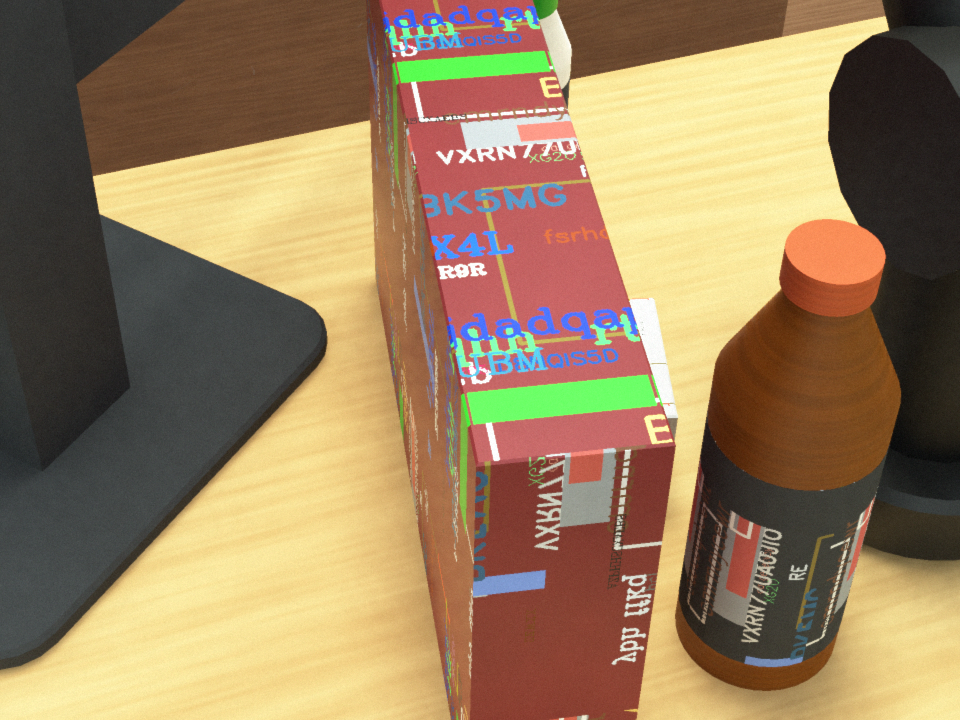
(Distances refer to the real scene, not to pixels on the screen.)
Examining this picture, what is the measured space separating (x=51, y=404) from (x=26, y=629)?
0.300ft

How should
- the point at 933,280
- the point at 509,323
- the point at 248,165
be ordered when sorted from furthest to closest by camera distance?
1. the point at 248,165
2. the point at 933,280
3. the point at 509,323

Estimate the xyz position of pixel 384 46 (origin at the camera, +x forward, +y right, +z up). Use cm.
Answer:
(61.7, -3.4, 11.2)

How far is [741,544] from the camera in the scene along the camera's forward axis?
578 mm

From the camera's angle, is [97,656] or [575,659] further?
[97,656]

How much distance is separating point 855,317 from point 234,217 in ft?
1.223

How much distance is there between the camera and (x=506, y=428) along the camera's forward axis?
1.547 ft

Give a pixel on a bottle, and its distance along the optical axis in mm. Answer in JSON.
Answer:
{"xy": [789, 466], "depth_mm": 544}

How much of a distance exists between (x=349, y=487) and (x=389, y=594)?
5.7 centimetres

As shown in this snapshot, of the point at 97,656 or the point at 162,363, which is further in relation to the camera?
the point at 162,363

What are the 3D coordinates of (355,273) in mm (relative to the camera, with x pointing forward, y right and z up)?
(786, -57, 39)

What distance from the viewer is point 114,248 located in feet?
2.560

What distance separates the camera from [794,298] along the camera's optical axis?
52.0 centimetres

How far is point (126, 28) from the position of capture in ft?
2.194

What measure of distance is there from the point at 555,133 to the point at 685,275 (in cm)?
23.6

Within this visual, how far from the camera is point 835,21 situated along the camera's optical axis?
2632mm

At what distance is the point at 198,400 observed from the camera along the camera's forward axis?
2.341 ft

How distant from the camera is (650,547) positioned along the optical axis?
49.9cm
